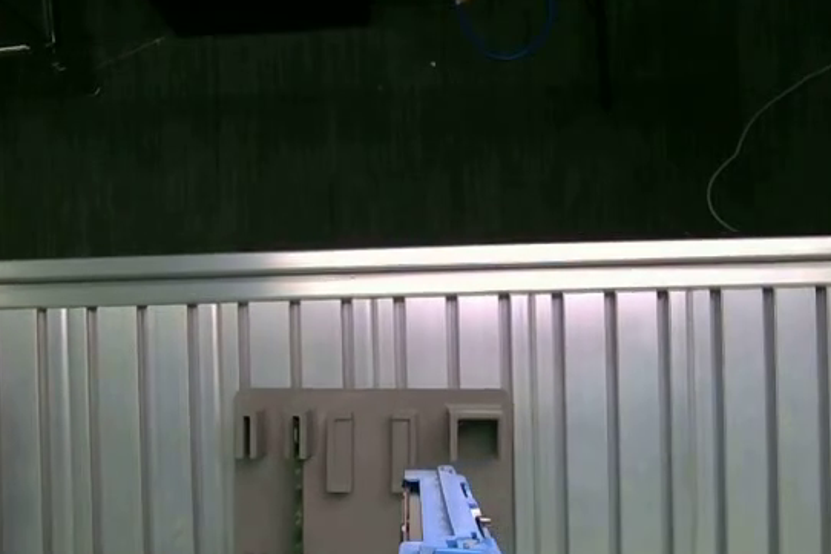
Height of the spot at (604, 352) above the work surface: 0.0 centimetres
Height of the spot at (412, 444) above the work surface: 1.8 centimetres
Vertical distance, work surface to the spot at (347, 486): 1.6 centimetres
